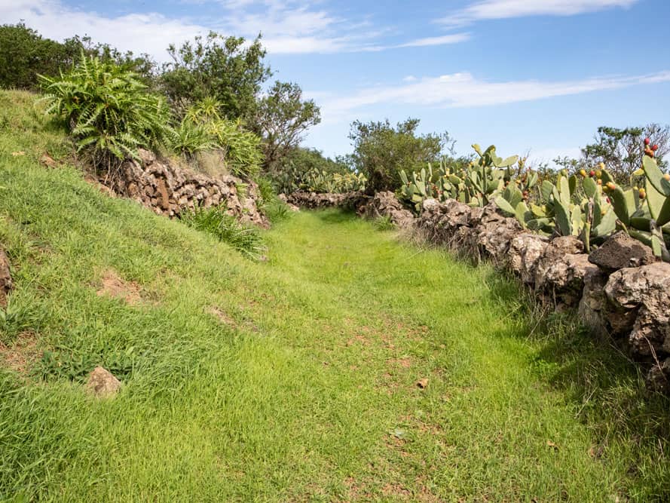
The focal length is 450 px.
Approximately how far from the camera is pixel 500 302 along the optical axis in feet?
18.7

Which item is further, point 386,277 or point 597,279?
point 386,277

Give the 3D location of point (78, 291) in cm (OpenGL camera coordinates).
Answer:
(-237, -37, -413)

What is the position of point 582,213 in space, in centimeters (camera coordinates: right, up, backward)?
(355, 55, -653)

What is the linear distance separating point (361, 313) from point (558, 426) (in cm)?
317

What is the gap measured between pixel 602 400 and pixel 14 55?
18.3 metres

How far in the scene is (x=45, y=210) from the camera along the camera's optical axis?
16.8ft

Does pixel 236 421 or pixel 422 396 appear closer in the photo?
pixel 236 421

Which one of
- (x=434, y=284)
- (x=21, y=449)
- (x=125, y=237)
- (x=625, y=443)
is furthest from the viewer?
(x=434, y=284)

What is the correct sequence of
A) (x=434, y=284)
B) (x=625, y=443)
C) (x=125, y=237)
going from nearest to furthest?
(x=625, y=443) → (x=125, y=237) → (x=434, y=284)

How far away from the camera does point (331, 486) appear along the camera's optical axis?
2998mm

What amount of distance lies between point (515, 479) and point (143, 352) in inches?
118

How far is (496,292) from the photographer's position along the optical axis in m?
6.05

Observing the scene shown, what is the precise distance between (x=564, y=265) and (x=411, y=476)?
3.14 meters

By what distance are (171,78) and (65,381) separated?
66.8 ft

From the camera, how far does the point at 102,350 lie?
145 inches

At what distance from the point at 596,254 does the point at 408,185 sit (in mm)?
10982

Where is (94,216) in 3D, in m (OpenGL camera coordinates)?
(-3.10, 0.45, -5.78)

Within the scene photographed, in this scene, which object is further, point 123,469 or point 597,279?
point 597,279

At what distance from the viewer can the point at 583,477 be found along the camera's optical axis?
9.55 ft

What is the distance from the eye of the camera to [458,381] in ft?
14.0

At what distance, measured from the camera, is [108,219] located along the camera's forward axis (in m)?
6.01

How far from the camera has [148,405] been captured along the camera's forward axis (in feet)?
11.0
